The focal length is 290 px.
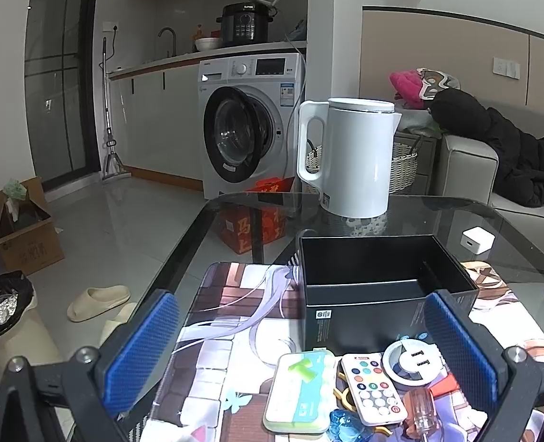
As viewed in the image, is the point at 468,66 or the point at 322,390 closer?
the point at 322,390

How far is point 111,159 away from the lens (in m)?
2.229

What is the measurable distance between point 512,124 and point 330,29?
97.4 cm

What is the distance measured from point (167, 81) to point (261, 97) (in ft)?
2.745

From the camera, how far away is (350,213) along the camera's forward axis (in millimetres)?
558

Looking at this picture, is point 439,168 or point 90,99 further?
point 90,99

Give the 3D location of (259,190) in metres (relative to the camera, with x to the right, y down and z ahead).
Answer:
(-0.048, -0.117, 1.109)

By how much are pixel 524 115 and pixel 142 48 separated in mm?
3008

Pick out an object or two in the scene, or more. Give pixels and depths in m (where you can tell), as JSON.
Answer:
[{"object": "white kettle", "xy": [354, 157], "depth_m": 0.514}, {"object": "red-handled screwdriver", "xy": [421, 419], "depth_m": 0.175}, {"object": "green-and-white case", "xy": [301, 390], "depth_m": 0.210}, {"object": "round grey-white plug adapter", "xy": [412, 361], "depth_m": 0.230}, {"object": "glass table", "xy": [428, 214]}, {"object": "small white remote", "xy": [370, 388], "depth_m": 0.214}]

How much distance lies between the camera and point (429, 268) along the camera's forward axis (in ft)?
1.102

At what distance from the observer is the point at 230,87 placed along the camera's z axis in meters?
1.243

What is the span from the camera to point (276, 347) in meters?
0.283

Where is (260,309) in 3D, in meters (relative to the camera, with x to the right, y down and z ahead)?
(-0.015, 0.105, 0.337)

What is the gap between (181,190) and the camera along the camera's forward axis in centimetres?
198.4

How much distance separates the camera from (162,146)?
6.449 ft

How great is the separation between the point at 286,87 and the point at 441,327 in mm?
1316

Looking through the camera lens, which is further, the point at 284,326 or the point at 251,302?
the point at 251,302

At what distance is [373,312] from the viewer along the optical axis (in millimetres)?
238
